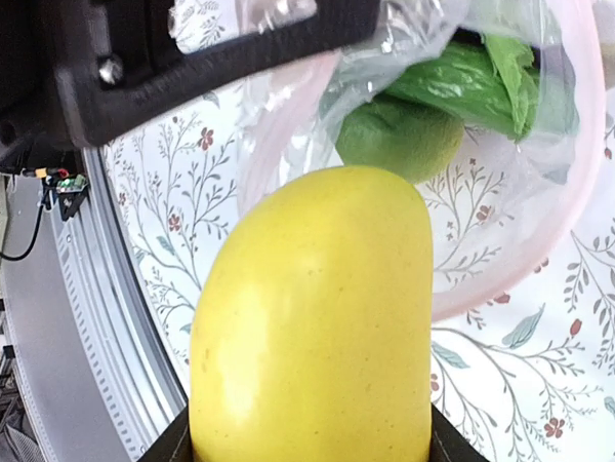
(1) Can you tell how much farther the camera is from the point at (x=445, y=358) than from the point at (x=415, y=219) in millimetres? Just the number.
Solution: 112
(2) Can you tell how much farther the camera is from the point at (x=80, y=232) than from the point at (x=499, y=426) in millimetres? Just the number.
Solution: 209
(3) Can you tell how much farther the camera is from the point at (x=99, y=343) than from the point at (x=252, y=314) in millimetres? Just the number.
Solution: 281
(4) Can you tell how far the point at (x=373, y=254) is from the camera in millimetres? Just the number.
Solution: 64
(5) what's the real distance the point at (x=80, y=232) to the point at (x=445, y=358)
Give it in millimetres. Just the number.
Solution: 416
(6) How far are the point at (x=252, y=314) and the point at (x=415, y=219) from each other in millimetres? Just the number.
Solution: 39
